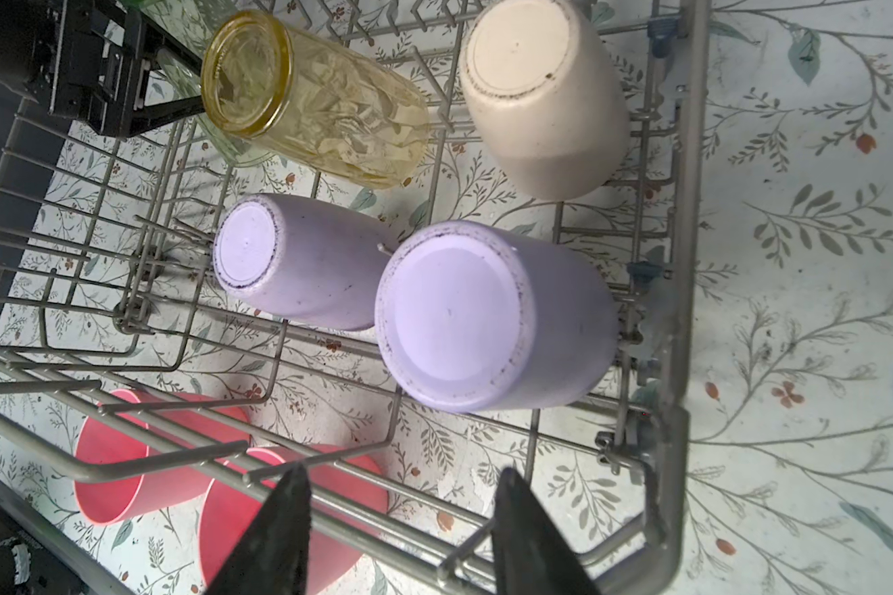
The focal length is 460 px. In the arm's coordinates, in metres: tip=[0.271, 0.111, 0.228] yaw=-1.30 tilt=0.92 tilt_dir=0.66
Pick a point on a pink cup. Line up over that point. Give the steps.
Pink cup: pixel (228, 514)
Spot straight below the gripper: (547, 442)
Offset right in the picture: about -0.176 m
Offset up in the picture: about -0.036 m
Picture right, in the arm's axes = (cos(yaw), sin(yaw)) = (cos(-1.30), sin(-1.30)) = (0.267, -0.964)
Picture up, in the arm's axes = (-sin(yaw), cos(yaw)) = (0.964, 0.267)
Move = offset right * picture right + offset up * picture up = -0.176 * (0.267, -0.964) + (-0.036) * (0.964, 0.267) = (-0.082, 0.160) m
New position = tip + move = (0.271, 0.111) + (-0.082, 0.160) = (0.189, 0.271) m
Distance to move = sqrt((-0.082)^2 + 0.160^2) = 0.180 m
Lined up to begin with (within 0.02 m)? 0.180 >= 0.02, so no
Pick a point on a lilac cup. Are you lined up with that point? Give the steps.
Lilac cup: pixel (494, 307)
Spot straight below the gripper: (547, 442)
Offset right in the picture: about 0.011 m (measured in the arm's xy plane; from this camera angle, the point appears left of the landing spot)
Offset up in the picture: about 0.045 m
Picture right, in the arm's axes = (cos(yaw), sin(yaw)) = (cos(-1.30), sin(-1.30)) = (0.267, -0.964)
Picture up, in the arm's axes = (-sin(yaw), cos(yaw)) = (0.964, 0.267)
Move = offset right * picture right + offset up * picture up = 0.011 * (0.267, -0.964) + 0.045 * (0.964, 0.267) = (0.046, 0.001) m
New position = tip + move = (0.271, 0.111) + (0.046, 0.001) = (0.317, 0.112) m
Distance to move = sqrt(0.046^2 + 0.001^2) = 0.046 m
Lined up (within 0.02 m)? 0.046 >= 0.02, so no
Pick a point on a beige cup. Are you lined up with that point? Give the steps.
Beige cup: pixel (539, 80)
Spot straight below the gripper: (547, 442)
Offset right in the picture: about 0.032 m
Offset up in the picture: about 0.134 m
Picture right, in the arm's axes = (cos(yaw), sin(yaw)) = (cos(-1.30), sin(-1.30)) = (0.267, -0.964)
Picture up, in the arm's axes = (-sin(yaw), cos(yaw)) = (0.964, 0.267)
Move = offset right * picture right + offset up * picture up = 0.032 * (0.267, -0.964) + 0.134 * (0.964, 0.267) = (0.138, 0.005) m
New position = tip + move = (0.271, 0.111) + (0.138, 0.005) = (0.409, 0.116) m
Distance to move = sqrt(0.138^2 + 0.005^2) = 0.138 m
Lined up (within 0.02 m)? 0.138 >= 0.02, so no
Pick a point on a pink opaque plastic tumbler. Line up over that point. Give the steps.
Pink opaque plastic tumbler: pixel (161, 491)
Spot straight below the gripper: (547, 442)
Offset right in the picture: about -0.247 m
Offset up in the picture: about -0.029 m
Picture right, in the arm's axes = (cos(yaw), sin(yaw)) = (cos(-1.30), sin(-1.30)) = (0.267, -0.964)
Picture up, in the arm's axes = (-sin(yaw), cos(yaw)) = (0.964, 0.267)
Move = offset right * picture right + offset up * picture up = -0.247 * (0.267, -0.964) + (-0.029) * (0.964, 0.267) = (-0.094, 0.230) m
New position = tip + move = (0.271, 0.111) + (-0.094, 0.230) = (0.177, 0.341) m
Distance to move = sqrt((-0.094)^2 + 0.230^2) = 0.248 m
Lined up to begin with (within 0.02 m)? 0.248 >= 0.02, so no
